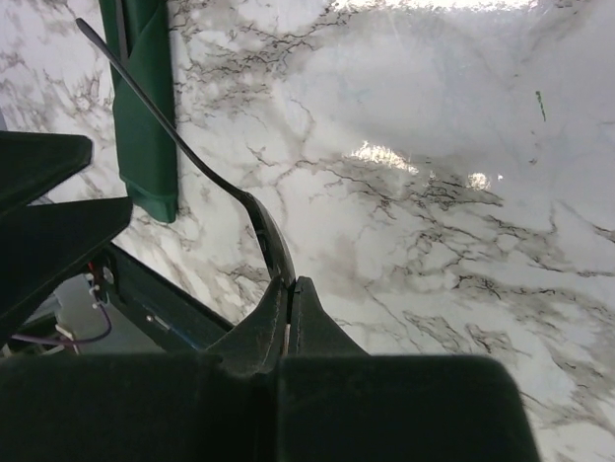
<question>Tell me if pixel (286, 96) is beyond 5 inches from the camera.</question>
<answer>Yes</answer>
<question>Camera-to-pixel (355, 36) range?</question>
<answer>Approx. 8.3 inches</answer>
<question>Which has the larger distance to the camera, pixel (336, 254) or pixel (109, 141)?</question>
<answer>Pixel (109, 141)</answer>
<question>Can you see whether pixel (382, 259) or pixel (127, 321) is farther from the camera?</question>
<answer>Pixel (127, 321)</answer>
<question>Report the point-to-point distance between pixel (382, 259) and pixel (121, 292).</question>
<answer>Approx. 19.0 inches</answer>
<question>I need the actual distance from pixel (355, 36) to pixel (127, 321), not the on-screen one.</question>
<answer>Approx. 22.6 inches</answer>
